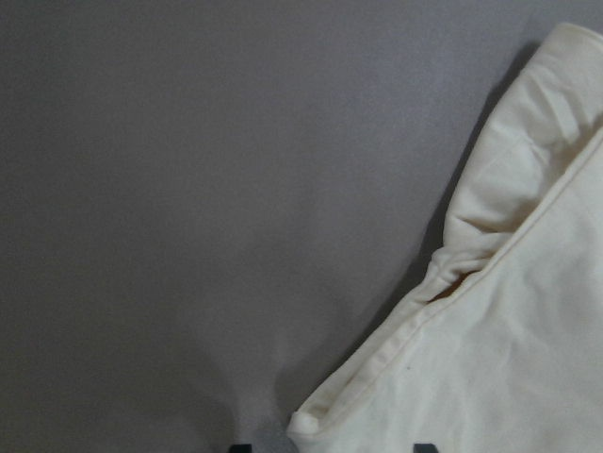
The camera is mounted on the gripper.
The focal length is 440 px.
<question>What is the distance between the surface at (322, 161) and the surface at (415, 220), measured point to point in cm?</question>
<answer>~4.7 centimeters</answer>
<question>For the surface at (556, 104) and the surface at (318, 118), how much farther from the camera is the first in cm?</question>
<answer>~2.7 centimeters</answer>
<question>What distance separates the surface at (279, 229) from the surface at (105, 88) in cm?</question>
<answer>~7.7 centimeters</answer>
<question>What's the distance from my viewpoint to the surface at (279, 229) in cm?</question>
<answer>~16.5 centimeters</answer>
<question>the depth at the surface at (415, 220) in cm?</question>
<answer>~18.4 centimeters</answer>
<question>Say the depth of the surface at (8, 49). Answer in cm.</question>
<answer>~13.8 centimeters</answer>
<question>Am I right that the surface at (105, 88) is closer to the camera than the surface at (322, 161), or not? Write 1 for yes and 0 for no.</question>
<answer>1</answer>
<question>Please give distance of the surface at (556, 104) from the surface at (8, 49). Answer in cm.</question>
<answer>~21.7 centimeters</answer>
